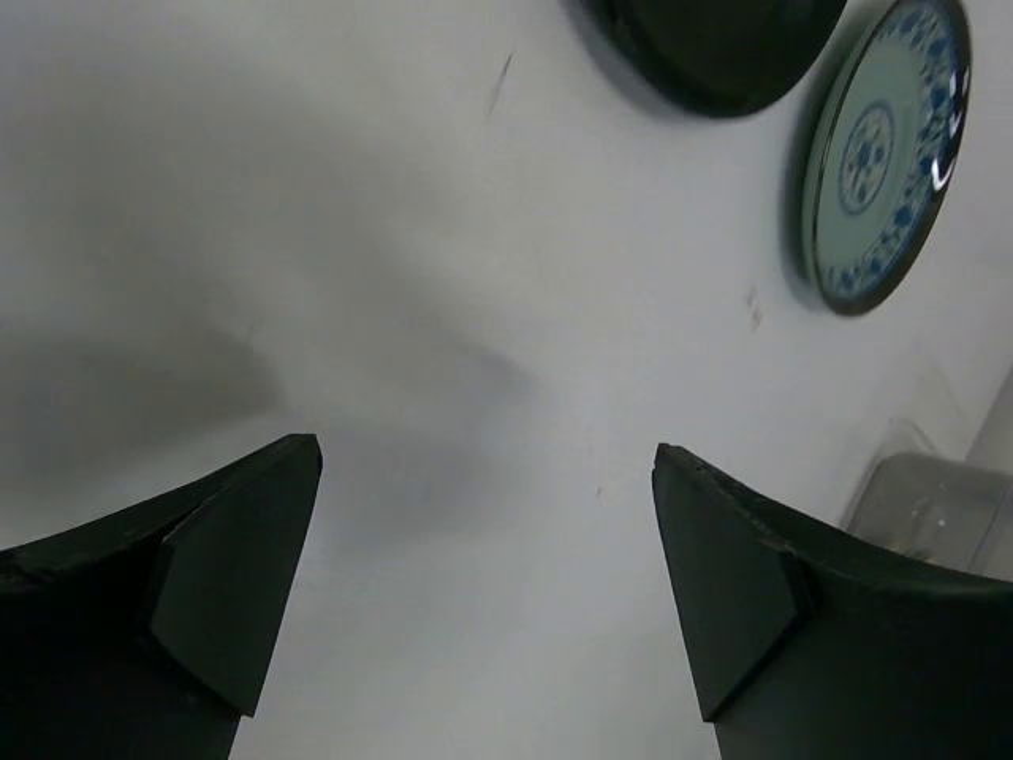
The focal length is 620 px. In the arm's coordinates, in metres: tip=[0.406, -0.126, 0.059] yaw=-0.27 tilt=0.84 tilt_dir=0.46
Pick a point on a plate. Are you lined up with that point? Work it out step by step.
Plate: at (895, 114)
Going straight down, the gripper lands at: (390, 401)
Error right in the picture: about 0.296 m
Error up in the picture: about 0.087 m
Picture right, in the arm's axes = (cos(yaw), sin(yaw)) = (cos(-0.27), sin(-0.27)) = (0.964, -0.267)
Picture up, in the arm's axes = (-sin(yaw), cos(yaw)) = (0.267, 0.964)
Move = error right * picture right + error up * picture up = 0.296 * (0.964, -0.267) + 0.087 * (0.267, 0.964) = (0.309, 0.005) m
New position = tip + move = (0.406, -0.126) + (0.309, 0.005) = (0.715, -0.121) m
Length of the move = sqrt(0.309^2 + 0.005^2) = 0.309 m
Lined up (within 0.02 m)? 0.309 >= 0.02, so no
